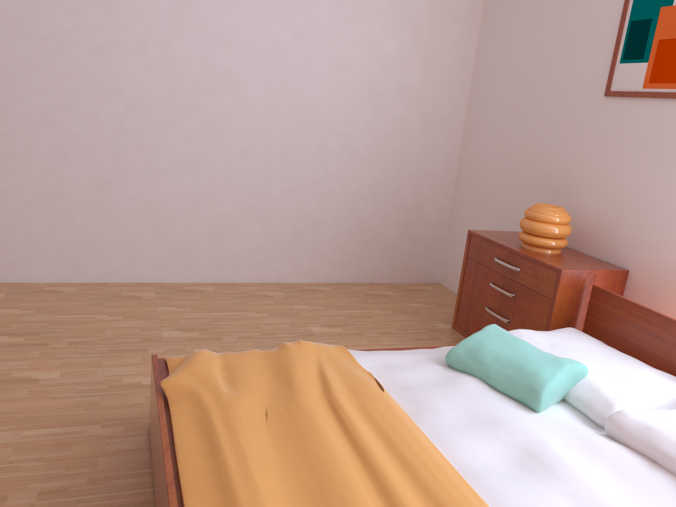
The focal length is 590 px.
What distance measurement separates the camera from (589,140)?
3.12 m

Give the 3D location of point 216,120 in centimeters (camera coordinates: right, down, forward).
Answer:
(-76, -83, 366)

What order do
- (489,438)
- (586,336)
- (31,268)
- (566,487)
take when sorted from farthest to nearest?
1. (31,268)
2. (586,336)
3. (489,438)
4. (566,487)

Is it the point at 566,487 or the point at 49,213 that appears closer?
the point at 566,487

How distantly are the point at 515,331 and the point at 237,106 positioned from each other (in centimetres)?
222

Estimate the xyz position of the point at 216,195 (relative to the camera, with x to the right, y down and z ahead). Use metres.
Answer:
(-0.79, -0.37, 3.79)

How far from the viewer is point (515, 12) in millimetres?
3724

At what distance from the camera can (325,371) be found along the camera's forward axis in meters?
2.04

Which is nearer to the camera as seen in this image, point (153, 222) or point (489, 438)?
point (489, 438)

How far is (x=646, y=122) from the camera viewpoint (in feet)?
9.14

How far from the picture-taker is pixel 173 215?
373 cm

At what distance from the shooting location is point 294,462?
1.54 metres

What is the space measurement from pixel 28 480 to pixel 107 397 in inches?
21.4

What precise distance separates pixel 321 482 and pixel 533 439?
718 millimetres

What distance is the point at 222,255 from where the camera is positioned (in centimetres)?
390

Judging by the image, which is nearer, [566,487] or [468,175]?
[566,487]

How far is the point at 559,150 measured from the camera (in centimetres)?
333

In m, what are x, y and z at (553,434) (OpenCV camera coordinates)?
(0.68, 0.57, 1.86)

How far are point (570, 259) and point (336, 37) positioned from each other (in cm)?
203

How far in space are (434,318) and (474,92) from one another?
164 cm

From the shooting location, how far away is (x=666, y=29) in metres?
2.69

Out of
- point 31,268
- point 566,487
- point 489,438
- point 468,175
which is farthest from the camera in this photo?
point 468,175

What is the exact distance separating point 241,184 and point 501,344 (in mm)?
2175
